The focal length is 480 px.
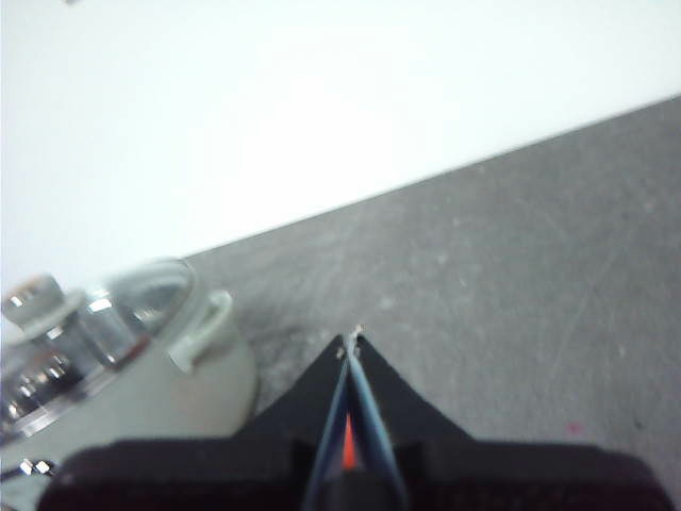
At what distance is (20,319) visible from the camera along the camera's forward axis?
377 millimetres

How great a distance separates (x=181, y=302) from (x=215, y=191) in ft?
1.78

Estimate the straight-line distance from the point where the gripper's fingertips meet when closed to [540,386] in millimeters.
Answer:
258

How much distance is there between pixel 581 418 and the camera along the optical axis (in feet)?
1.01

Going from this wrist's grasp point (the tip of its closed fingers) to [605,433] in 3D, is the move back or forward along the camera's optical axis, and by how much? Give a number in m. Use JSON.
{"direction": "forward", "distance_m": 0.159}

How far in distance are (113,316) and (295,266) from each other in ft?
0.88

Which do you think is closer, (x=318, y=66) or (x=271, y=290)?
(x=271, y=290)

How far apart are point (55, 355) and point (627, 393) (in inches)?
19.05

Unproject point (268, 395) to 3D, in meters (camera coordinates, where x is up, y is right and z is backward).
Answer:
(-0.137, -0.078, -0.465)

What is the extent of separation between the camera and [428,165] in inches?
31.12

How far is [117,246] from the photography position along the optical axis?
100.0cm

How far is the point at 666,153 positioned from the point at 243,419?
0.53 metres

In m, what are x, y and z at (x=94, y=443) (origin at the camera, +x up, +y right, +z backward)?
(-0.127, -0.171, -0.323)

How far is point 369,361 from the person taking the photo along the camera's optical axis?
0.11 meters

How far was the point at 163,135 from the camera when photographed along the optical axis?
0.86 m

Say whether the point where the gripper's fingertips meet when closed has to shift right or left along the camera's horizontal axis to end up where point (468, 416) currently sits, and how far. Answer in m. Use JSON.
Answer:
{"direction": "right", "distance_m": 0.086}

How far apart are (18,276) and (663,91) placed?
4.209ft

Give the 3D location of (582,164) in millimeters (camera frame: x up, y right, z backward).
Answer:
(112, 293, -605)

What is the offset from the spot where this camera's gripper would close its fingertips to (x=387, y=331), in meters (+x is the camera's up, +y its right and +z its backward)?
(-0.051, 0.039, -0.340)

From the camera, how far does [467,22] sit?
0.68 m

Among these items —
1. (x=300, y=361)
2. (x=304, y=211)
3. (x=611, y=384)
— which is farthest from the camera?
(x=304, y=211)

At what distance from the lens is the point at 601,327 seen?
1.200ft

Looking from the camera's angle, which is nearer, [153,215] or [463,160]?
[463,160]

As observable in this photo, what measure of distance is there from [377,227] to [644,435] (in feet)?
1.52

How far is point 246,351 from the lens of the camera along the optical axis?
0.46m

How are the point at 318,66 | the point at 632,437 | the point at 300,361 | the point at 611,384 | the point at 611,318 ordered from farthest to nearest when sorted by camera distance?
the point at 318,66
the point at 300,361
the point at 611,318
the point at 611,384
the point at 632,437

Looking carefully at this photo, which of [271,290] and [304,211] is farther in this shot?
[304,211]
